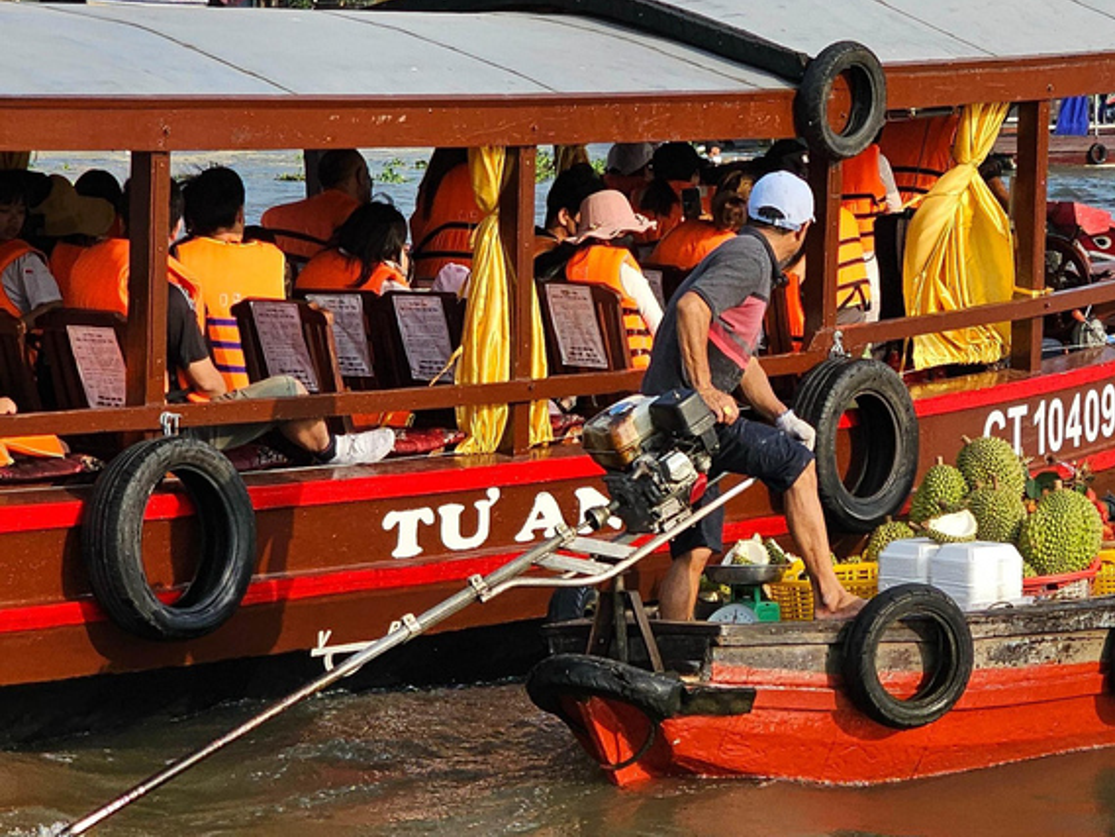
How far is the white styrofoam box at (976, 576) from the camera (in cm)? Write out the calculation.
Edges: (928, 575), (1022, 575)
Physical size: about 27.7 cm
Apparent size = 1022 - 928 = 94 px
Focal length: about 3950 px
Distance from the camera = focal length * physical size / apparent size = 3950 * 27.7 / 94 = 1164.0 cm
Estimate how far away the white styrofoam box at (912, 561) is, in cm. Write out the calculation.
Edges: (877, 560), (931, 560)
Physical size: about 16.1 cm
Apparent size = 931 - 877 = 54 px
Distance from the camera = focal length * physical size / apparent size = 3950 * 16.1 / 54 = 1177.7 cm
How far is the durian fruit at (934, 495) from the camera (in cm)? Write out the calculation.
Edges: (954, 464), (921, 524)
Physical size: about 21.9 cm
Apparent size = sqrt((954 - 921)^2 + (524 - 464)^2) = 68 px
Distance from the camera = focal length * physical size / apparent size = 3950 * 21.9 / 68 = 1272.1 cm
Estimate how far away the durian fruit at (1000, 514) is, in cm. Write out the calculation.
Edges: (966, 505), (1025, 505)
Physical size: about 18.5 cm
Apparent size = 1025 - 966 = 59 px
Distance from the camera = focal length * physical size / apparent size = 3950 * 18.5 / 59 = 1238.6 cm
